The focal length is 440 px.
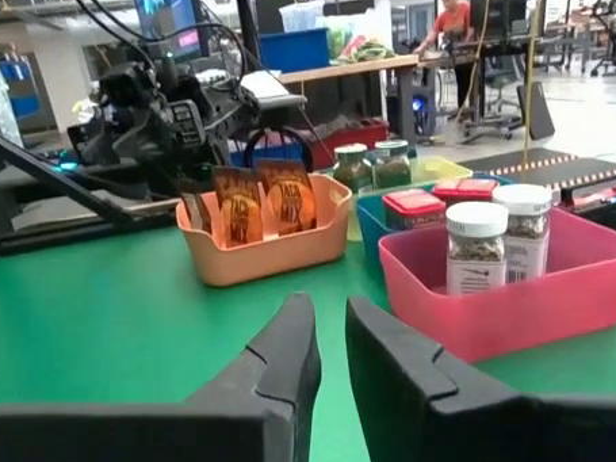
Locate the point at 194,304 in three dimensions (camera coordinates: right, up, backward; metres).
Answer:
(-0.129, -0.083, -0.486)

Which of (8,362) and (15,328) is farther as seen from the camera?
(15,328)

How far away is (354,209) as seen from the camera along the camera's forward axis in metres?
0.570

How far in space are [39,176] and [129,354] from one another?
1.390ft

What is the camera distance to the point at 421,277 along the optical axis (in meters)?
0.449

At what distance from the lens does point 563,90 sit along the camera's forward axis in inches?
224.45

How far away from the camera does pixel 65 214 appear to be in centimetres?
90.2

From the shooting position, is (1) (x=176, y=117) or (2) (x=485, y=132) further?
(2) (x=485, y=132)

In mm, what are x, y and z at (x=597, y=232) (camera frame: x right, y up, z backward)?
(258, -1, -395)

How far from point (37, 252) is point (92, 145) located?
0.280 m

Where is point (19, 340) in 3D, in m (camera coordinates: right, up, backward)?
(-0.313, -0.119, -0.452)

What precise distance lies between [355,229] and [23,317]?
0.427 metres

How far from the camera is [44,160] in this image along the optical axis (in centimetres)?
68.8

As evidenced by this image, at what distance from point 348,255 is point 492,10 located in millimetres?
5422

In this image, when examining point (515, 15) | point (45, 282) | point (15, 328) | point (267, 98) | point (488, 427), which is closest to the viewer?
point (488, 427)

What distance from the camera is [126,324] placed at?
0.461 m

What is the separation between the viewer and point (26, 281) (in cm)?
60.4

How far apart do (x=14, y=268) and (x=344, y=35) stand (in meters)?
2.840

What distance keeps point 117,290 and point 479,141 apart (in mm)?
5469

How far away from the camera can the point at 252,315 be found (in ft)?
1.481

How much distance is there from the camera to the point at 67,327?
46.9 cm

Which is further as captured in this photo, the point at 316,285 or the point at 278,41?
the point at 278,41

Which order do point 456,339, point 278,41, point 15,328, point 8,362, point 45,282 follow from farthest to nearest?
point 278,41 > point 45,282 > point 15,328 > point 8,362 > point 456,339
